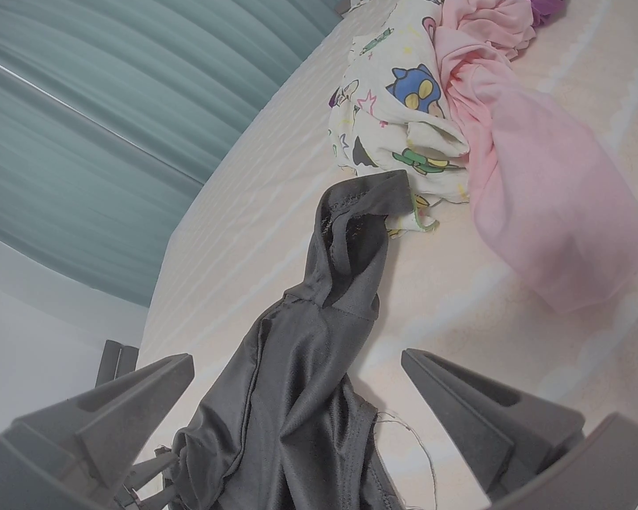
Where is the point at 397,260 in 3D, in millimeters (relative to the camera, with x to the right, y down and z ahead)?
(64, 5, 184)

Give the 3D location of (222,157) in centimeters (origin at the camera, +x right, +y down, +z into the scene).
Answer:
(-61.3, -62.6, 130.3)

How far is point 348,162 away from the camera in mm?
229

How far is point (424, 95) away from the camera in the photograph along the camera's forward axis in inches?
5.25

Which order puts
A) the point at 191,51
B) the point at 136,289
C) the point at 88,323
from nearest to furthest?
the point at 191,51, the point at 88,323, the point at 136,289

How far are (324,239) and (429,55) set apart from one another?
0.157 m

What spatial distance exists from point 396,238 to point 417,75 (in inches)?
4.97

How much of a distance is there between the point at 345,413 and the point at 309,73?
2.721 ft

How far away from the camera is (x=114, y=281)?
1712 millimetres

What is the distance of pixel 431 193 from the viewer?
0.503ft

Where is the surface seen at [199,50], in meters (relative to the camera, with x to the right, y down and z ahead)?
(-0.600, -1.081, 0.827)

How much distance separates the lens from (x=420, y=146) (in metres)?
0.135

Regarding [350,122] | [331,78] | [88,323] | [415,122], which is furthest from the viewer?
[88,323]

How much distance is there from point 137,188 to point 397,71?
173.3cm

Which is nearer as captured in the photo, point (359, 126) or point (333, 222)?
point (333, 222)

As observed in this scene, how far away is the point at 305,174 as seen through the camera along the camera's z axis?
0.342m

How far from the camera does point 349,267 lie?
0.159 m

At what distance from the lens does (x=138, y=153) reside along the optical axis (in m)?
1.085

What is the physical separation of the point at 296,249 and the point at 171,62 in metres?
1.367

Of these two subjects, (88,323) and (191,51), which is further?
(88,323)

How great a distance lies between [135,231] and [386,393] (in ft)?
6.556

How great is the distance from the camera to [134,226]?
55.99 inches

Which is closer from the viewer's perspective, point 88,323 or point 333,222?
point 333,222
